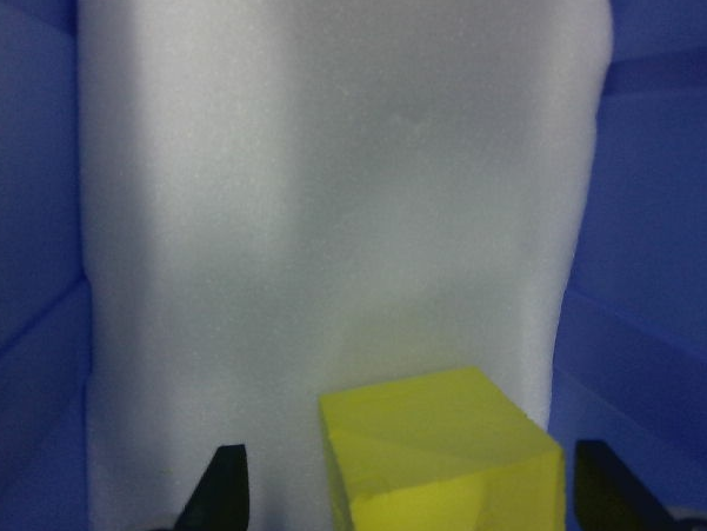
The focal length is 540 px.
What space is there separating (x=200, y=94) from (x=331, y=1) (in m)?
0.051

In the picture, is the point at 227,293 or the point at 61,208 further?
the point at 227,293

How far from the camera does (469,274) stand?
0.661 ft

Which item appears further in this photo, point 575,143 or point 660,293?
point 575,143

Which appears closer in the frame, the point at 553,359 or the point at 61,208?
the point at 61,208

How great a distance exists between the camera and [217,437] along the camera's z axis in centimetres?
19.6

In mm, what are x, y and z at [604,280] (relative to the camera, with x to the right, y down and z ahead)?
(89, 5, 191)

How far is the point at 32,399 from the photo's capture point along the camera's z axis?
13.9 centimetres

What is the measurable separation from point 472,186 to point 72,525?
0.569ft

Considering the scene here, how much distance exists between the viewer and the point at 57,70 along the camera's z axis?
15.0 cm

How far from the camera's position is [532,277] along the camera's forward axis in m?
0.206

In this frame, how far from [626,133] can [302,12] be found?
11.4 centimetres

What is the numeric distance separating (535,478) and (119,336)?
0.137m

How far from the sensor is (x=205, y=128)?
0.569 ft

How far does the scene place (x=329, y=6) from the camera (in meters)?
0.172

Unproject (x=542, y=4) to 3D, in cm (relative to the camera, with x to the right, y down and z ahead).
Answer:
(6.5, -8.9, 18.4)

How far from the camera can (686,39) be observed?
15.8 centimetres

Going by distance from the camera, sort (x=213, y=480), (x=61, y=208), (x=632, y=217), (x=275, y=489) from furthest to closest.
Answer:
(x=275, y=489) → (x=632, y=217) → (x=61, y=208) → (x=213, y=480)

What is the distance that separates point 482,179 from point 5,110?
0.143m

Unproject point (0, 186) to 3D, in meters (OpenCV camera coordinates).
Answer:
(-0.078, -0.018, 0.122)

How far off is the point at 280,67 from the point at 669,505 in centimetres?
17.9

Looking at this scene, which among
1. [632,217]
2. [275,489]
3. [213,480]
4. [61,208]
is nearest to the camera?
[213,480]

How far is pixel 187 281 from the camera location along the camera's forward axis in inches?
7.18
